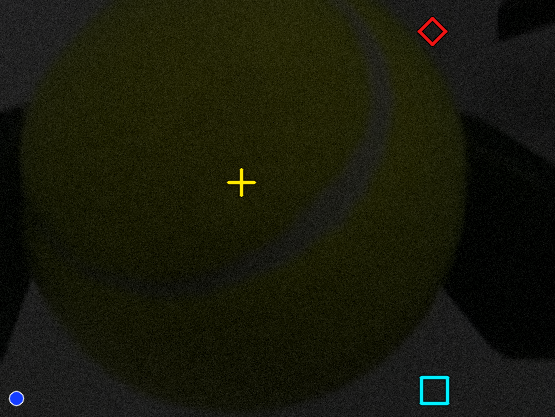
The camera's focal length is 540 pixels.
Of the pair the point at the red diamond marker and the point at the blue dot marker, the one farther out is the point at the red diamond marker.
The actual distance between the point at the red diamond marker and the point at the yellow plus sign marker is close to 361 millimeters.
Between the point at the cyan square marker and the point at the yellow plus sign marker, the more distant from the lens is the point at the cyan square marker.
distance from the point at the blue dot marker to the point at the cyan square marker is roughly 168 millimeters
